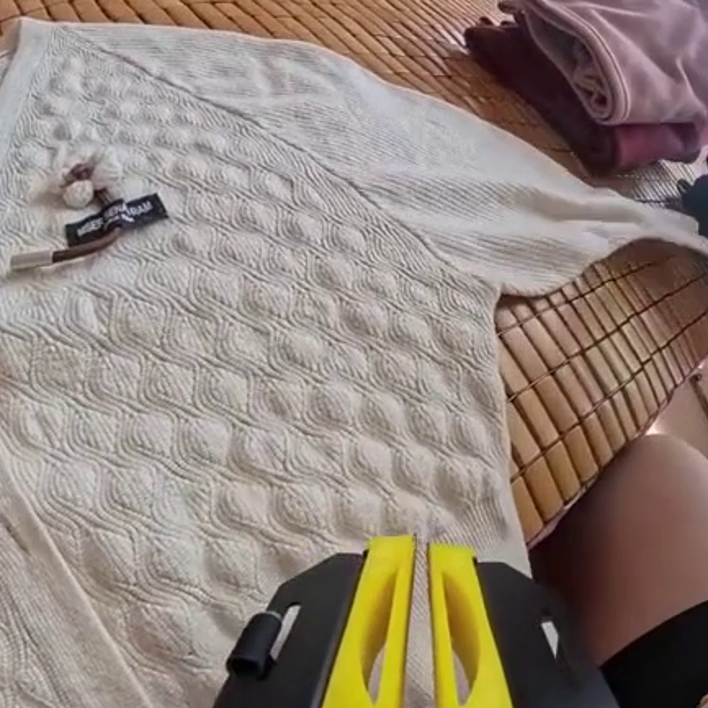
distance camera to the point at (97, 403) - 196 mm
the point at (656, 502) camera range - 287 mm
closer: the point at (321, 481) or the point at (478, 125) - the point at (321, 481)
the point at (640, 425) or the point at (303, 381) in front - the point at (303, 381)
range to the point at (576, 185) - 465 mm
